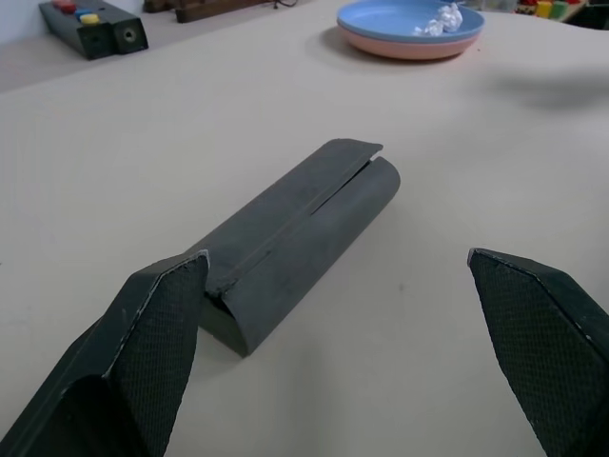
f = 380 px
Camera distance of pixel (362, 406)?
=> 15.3 cm.
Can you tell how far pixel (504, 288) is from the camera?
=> 8.3 cm.
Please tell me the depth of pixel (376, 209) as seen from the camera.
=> 23.6 cm.
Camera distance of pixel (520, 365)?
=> 7.7 cm.
